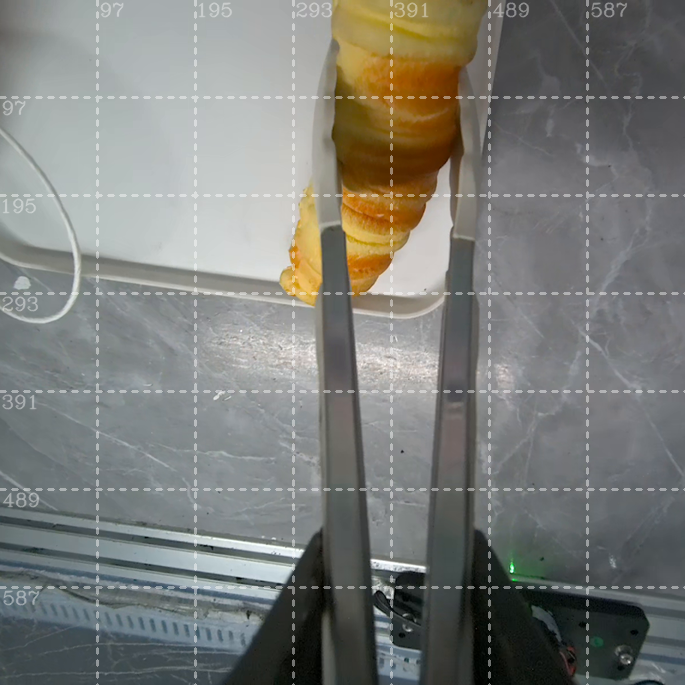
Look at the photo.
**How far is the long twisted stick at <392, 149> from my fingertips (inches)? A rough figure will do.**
4 inches from the fingertips.

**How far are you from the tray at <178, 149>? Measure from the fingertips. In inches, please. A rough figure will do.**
Estimated at 9 inches.

